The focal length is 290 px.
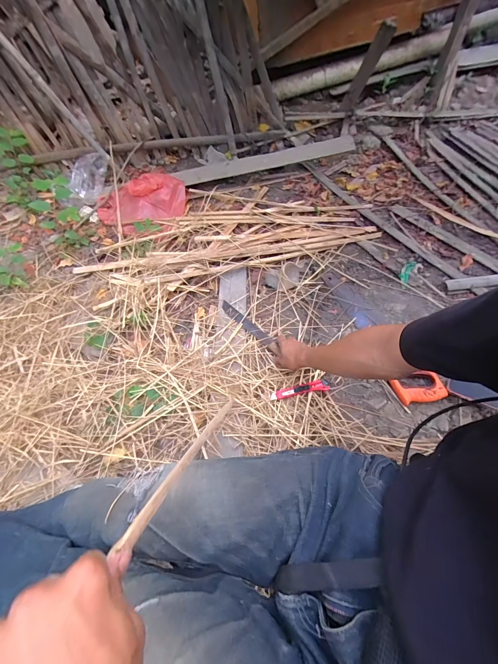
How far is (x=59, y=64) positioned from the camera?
3.482 ft

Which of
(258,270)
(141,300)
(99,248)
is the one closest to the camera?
(141,300)

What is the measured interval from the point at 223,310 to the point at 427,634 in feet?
2.61

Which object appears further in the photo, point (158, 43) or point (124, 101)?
point (124, 101)

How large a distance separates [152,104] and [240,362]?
118.8cm

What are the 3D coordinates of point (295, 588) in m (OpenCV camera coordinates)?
(0.053, 0.296, 0.331)

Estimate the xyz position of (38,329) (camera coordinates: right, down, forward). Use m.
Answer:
(-0.646, -0.008, 0.880)

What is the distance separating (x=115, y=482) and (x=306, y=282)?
780 mm

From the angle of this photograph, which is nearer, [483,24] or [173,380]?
[173,380]

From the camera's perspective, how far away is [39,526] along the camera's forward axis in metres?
0.52

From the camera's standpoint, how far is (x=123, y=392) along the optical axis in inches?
31.08

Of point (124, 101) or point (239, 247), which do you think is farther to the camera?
point (124, 101)

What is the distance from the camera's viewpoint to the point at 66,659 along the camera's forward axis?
0.14 meters

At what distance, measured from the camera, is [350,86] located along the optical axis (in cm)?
143.5

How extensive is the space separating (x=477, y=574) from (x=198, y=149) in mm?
1609

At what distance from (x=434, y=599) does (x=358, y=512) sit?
10.2 cm

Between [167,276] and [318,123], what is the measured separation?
1103 mm

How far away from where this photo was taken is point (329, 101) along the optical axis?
1.41 metres

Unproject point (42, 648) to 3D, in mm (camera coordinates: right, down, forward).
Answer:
(-101, 154, 140)

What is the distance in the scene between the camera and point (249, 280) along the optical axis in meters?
1.02

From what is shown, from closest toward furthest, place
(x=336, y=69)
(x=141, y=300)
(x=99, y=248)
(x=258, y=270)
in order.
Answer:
(x=141, y=300)
(x=258, y=270)
(x=99, y=248)
(x=336, y=69)

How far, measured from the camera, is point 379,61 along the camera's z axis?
4.464ft

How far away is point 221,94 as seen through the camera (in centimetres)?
116.0
